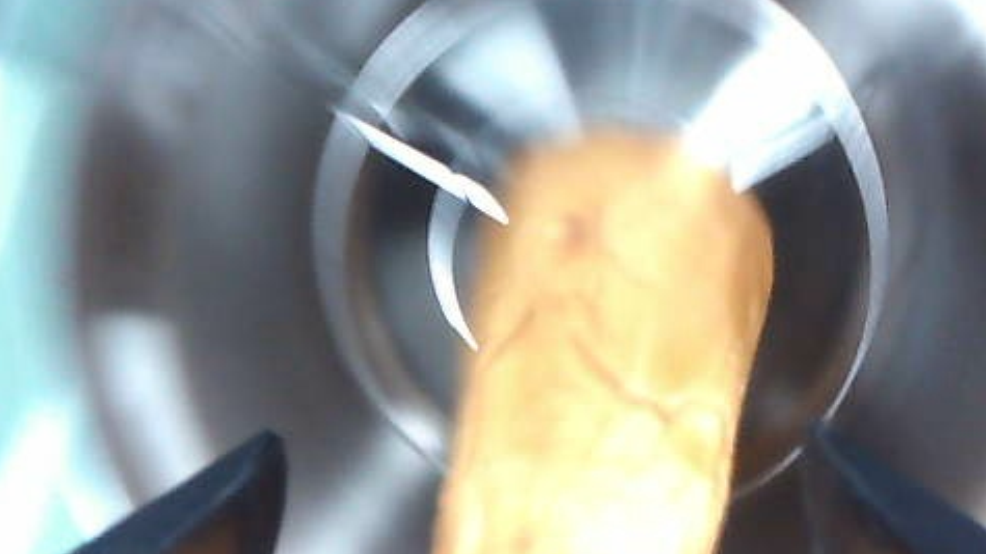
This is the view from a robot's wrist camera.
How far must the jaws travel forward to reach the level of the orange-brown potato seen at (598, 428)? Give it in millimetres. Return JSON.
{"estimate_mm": 18}
